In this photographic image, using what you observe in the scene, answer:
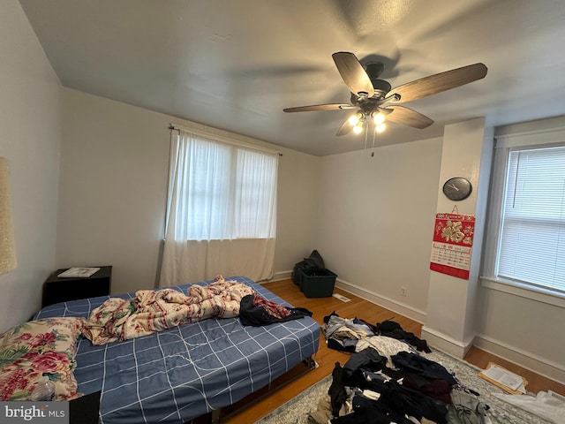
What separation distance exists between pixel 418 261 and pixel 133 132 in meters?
4.01

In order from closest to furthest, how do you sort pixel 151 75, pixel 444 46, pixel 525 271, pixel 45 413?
pixel 45 413
pixel 444 46
pixel 151 75
pixel 525 271

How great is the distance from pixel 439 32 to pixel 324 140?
2151mm

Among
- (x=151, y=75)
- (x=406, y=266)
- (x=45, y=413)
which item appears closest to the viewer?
(x=45, y=413)

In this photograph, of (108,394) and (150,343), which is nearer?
(108,394)

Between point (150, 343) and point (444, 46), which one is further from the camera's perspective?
point (150, 343)

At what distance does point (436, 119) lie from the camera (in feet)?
7.49

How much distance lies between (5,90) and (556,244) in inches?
169

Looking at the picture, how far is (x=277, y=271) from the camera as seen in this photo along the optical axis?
403 centimetres

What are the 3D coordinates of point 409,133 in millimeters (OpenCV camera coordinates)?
(1632, -1006, 2756)

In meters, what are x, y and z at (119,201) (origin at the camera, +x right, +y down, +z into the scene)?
(-1.93, -0.12, 2.54)

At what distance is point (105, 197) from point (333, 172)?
350cm

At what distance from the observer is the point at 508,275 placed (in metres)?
2.28

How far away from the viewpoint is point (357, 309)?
3.11m

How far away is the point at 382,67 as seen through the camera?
4.73 feet

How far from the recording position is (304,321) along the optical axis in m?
1.90

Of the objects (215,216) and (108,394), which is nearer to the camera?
(108,394)

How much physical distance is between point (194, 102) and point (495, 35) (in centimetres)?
241

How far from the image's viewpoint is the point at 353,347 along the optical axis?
7.16 feet

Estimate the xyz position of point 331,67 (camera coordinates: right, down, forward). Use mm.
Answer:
(352, -1036, 1535)

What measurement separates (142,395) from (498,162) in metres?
3.61

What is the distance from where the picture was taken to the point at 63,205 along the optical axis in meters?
2.26

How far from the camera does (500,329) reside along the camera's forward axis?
7.50 ft
